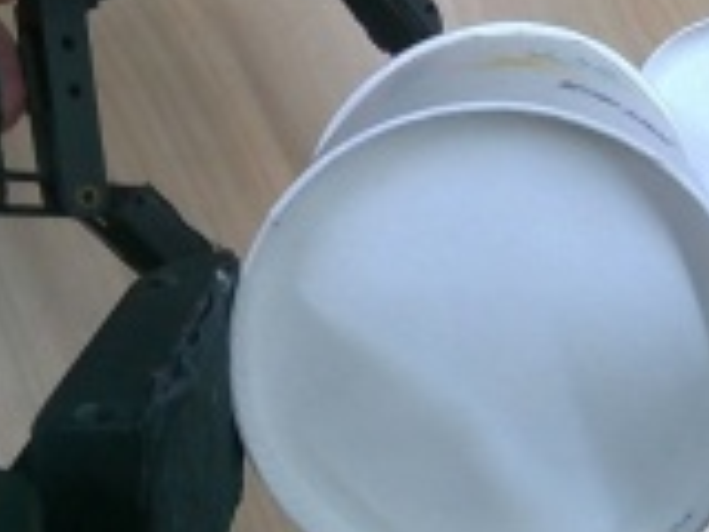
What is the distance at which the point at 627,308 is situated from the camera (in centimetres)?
8.7

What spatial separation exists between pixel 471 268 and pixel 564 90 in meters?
0.019

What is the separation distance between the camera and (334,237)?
0.291 feet

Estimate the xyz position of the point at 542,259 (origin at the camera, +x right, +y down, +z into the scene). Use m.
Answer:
(0.017, -0.001, 0.087)

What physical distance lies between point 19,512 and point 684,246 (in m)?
0.059

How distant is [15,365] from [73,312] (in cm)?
2.8

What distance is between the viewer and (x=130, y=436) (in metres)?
0.071

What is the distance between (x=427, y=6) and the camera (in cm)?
26.5

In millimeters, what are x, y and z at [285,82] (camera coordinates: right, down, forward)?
(-26, -72, 380)

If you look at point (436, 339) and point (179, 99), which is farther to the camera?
point (179, 99)

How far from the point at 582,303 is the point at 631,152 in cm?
1.4

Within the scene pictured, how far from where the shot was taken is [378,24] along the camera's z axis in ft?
0.885

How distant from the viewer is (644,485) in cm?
9.0

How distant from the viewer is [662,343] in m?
0.088

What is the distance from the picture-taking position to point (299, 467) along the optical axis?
3.66 inches

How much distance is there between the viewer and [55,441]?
2.81 inches

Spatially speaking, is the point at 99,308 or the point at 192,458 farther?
the point at 99,308

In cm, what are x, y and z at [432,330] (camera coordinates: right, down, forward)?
(0.7, 0.6, 9.0)

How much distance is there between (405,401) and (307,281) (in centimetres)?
1.5

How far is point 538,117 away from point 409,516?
40 millimetres

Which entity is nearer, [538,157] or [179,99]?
[538,157]
